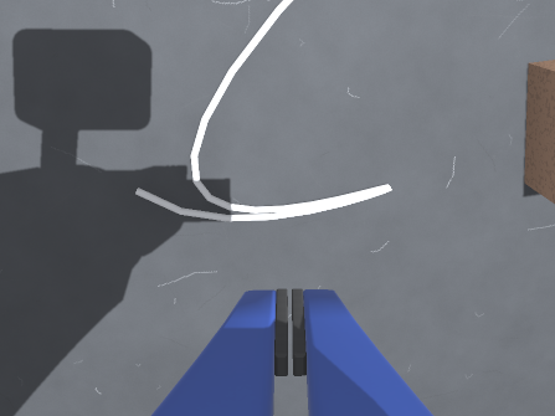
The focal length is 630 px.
**Question:** Which one is closer up, the surface at (x=365, y=143) or the surface at (x=522, y=322)?
**Answer:** surface at (x=365, y=143)

**Question:** Which one is closer up, the surface at (x=525, y=386) or the surface at (x=416, y=165)?
**Answer:** surface at (x=416, y=165)

**Question:** Distance of the surface at (x=541, y=245) from the lens? [m] Digits only.
**Answer:** 0.441

**Question:** Straight-line distance, the surface at (x=541, y=245) to the surface at (x=206, y=147)? [m] Digits only.
**Answer:** 0.244

**Question:** Compute the norm of the vector from the surface at (x=365, y=143) to the surface at (x=416, y=165). [m] Digits only.
**Answer:** 0.038

**Question:** is the surface at (x=543, y=176) further away than 0.63 m from cam
True or false?
**Answer:** False.

